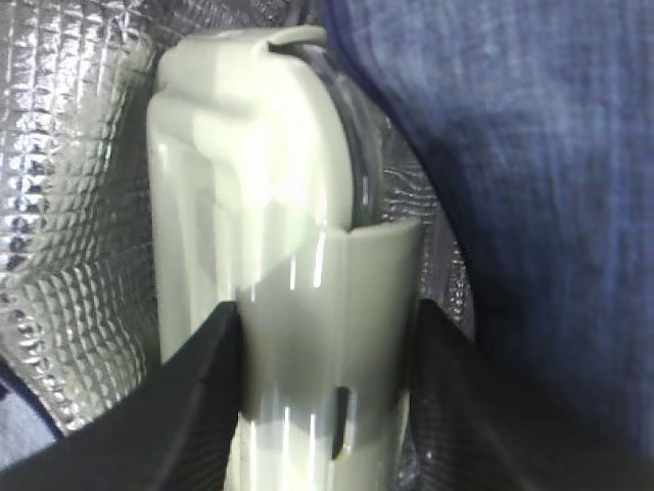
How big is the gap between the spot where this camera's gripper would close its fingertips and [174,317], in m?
0.048

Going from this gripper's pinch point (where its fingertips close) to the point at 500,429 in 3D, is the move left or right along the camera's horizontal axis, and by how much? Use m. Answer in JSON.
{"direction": "right", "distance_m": 0.024}

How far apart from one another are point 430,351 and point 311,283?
2.6cm

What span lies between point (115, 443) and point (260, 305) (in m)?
0.037

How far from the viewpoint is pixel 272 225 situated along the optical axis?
92 mm

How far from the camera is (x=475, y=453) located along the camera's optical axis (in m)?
0.070

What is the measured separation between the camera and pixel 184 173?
0.126 meters

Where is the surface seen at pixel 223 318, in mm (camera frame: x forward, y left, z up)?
(104, 22, -19)

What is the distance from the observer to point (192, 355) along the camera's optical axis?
9.0 cm

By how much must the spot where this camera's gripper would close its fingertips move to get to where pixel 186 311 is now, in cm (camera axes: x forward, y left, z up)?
(1.5, 3.8, 0.3)

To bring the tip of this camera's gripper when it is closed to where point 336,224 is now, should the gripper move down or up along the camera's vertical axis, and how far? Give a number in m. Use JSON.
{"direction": "up", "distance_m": 0.026}

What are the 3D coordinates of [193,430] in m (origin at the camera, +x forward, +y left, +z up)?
(0.073, 0.020, -0.029)

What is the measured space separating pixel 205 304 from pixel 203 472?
5.3cm

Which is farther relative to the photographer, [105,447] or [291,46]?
[291,46]

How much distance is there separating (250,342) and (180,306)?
0.143ft

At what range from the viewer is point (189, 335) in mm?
137

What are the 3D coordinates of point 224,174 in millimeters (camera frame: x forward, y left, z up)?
(102, 21, 11)

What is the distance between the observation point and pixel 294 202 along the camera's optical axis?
89mm

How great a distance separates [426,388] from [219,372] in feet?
0.129

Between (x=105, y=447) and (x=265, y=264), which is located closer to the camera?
(x=105, y=447)

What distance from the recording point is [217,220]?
111 millimetres

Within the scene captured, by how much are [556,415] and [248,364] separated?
59 millimetres

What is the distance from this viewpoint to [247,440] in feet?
0.355

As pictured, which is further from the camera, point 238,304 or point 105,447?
point 238,304

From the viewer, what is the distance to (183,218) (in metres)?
0.130
